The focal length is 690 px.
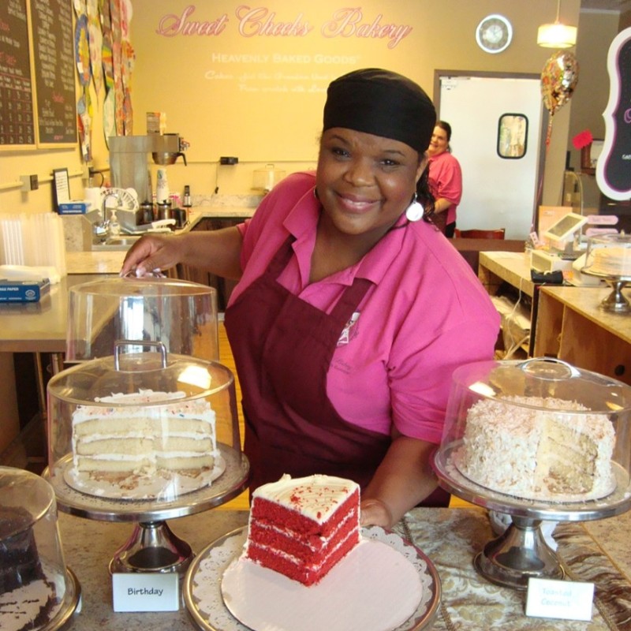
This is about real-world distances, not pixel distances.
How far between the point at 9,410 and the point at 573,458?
2.92 m

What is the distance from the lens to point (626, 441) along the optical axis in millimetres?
1265

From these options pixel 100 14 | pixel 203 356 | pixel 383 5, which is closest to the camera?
pixel 203 356

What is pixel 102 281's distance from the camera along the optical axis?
1.82 metres

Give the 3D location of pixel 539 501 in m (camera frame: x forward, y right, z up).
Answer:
(1.10, 0.35, -0.29)

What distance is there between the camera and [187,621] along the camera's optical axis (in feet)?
3.40

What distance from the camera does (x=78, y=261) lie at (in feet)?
11.1

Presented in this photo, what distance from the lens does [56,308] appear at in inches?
96.4

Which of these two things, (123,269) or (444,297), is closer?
(444,297)

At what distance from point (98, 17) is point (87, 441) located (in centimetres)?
487

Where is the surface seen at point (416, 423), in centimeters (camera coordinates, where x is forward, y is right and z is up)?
(138, 20, -21)

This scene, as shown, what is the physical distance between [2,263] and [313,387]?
6.49 ft

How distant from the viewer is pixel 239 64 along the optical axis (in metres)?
6.90

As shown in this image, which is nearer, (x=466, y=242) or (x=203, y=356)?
(x=203, y=356)

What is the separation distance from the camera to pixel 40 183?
3758 millimetres

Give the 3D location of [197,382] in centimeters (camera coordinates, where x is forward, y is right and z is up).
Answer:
(125, -21, -12)

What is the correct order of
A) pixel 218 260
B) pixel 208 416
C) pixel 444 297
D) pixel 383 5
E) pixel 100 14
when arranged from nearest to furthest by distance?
pixel 208 416
pixel 444 297
pixel 218 260
pixel 100 14
pixel 383 5

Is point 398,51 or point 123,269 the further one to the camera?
point 398,51

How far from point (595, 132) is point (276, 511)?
10.1 metres

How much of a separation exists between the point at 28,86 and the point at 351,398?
285 cm

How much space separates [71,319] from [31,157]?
2.19 metres

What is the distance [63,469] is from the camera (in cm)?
118

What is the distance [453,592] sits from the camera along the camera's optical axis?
1.13 m
